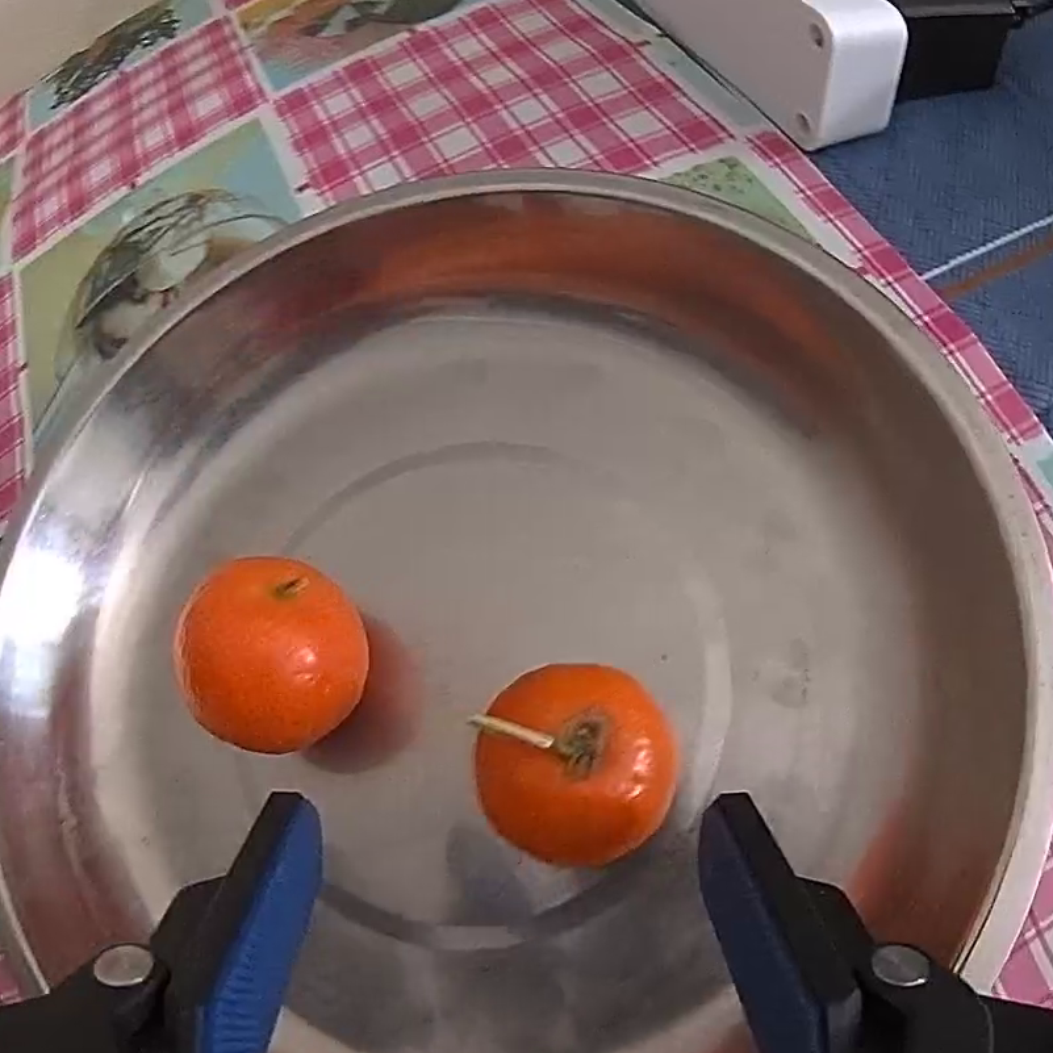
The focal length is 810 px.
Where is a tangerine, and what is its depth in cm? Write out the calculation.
Position in the image: (270, 646)
Endpoints: (271, 556), (271, 753)
Size in pixels = 753 − 556 = 197 px
True size ≈ 4.0 cm
Distance from the camera = focal length × true size / size in pixels = 810 × 4.0 / 197 = 16.4 cm
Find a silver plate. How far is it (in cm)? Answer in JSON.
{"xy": [547, 414], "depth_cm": 19.0}
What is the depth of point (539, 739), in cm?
13.2
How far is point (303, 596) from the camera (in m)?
0.16
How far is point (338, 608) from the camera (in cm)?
16.3
